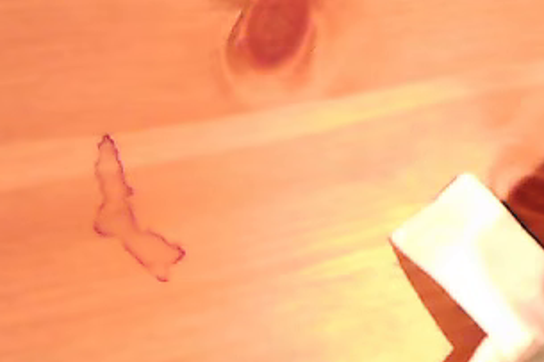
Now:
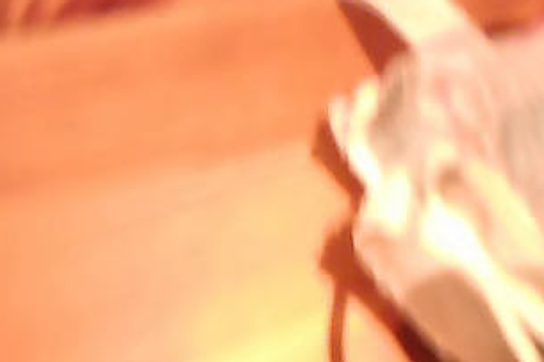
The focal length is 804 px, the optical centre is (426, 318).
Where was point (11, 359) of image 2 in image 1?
[467, 14]
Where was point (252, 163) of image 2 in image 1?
out of view
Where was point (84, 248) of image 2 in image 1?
out of view
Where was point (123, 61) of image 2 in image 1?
out of view
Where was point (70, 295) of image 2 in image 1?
out of view
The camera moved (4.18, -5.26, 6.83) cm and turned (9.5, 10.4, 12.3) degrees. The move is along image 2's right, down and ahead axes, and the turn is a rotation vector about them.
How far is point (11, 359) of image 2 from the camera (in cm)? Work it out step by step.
Match in image 1: (467, 14)
Lens distortion: small
Corrected for the turn = (467, 14) rotated by (-9.5, -10.4, -12.3) degrees = (273, 169)
Shift in x = 273 − 11 = 262 px
Pixels from centre = 273 − 426 = -153 px
Depth = (focal length × move right − pixels from centre × move ahead) / shift = (804 × 4.18 − (-153) × 6.83) / 262 = (3360.72 − (-1044.99)) / 262 = 4405.71 / 262 = 16.8 cm
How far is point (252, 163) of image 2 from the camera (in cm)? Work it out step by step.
Match in image 1: out of view, so can't triangulate
Estimated depth ≈ 21.1 cm
